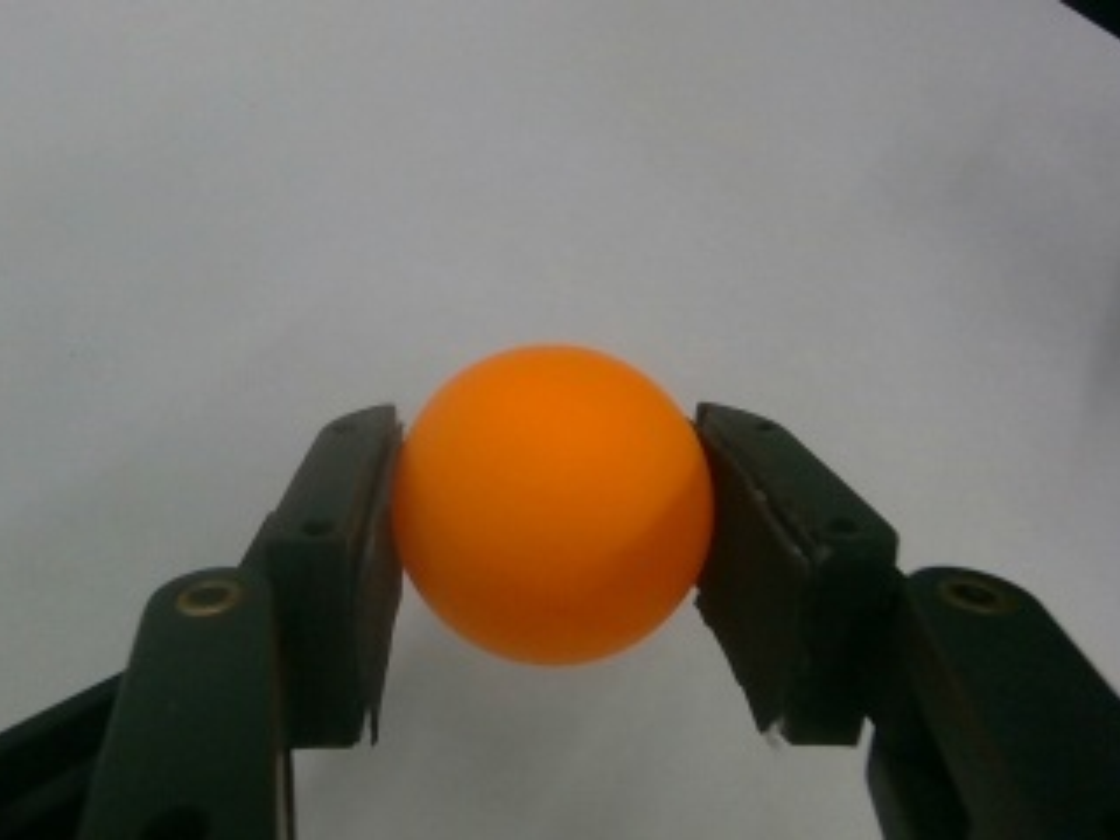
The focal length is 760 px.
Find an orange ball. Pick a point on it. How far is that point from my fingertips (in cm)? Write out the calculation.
Where the fingertips would meet: pixel (537, 470), depth ≈ 11.4 cm
Orange ball: pixel (551, 502), depth ≈ 7.4 cm
Ahead = object depth − fingertip depth = 7.4 − 11.4 = -4.0 cm
Right of the fingertips ≈ -0.2 cm
Down from the fingertips ≈ 0.1 cm
Distance = √(ahead² + right² + down²) = √((-4.0)² + (-0.2)² + 0.1²) = 4.0 cm
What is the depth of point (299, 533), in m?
0.072
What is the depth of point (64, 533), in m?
0.142
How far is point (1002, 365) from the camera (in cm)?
23.7
